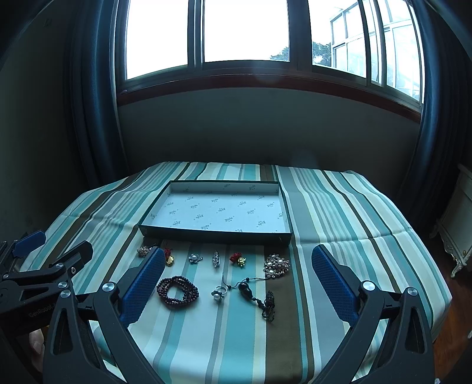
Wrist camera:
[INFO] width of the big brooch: 1.9 in
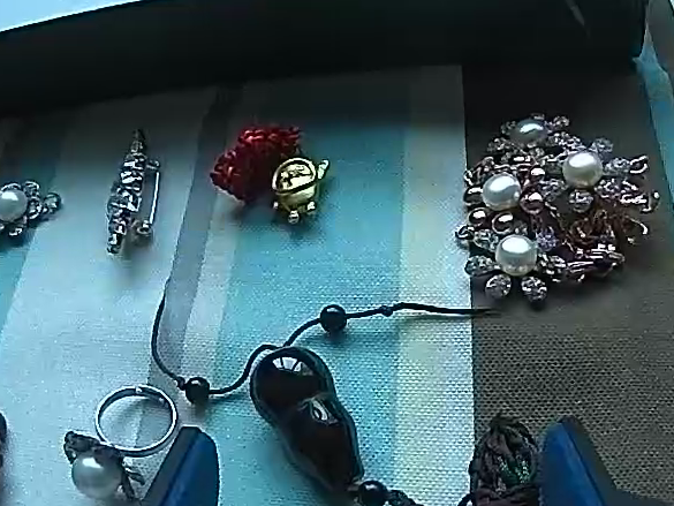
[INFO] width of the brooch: 1.9 in
